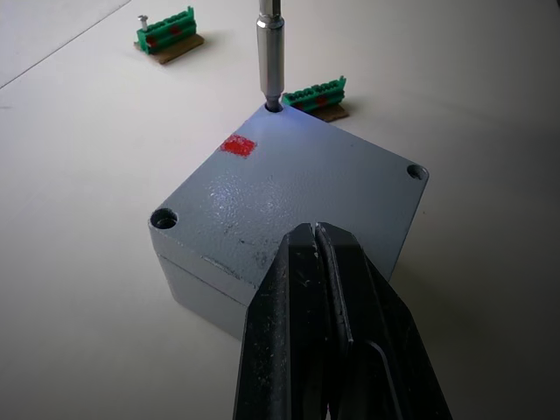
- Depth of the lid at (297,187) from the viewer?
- 0.116 m.
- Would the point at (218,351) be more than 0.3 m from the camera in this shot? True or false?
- False.
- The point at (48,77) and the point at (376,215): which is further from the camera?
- The point at (48,77).
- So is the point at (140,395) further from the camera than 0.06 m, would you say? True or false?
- True.
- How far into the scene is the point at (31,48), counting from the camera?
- 0.219 m.
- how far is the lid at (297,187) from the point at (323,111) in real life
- 0.123 m.
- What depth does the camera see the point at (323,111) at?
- 0.224 m.
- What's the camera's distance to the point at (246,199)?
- 0.110 m.
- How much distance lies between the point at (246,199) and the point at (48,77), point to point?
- 0.179 m.
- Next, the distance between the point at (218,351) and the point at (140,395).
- 0.030 m.
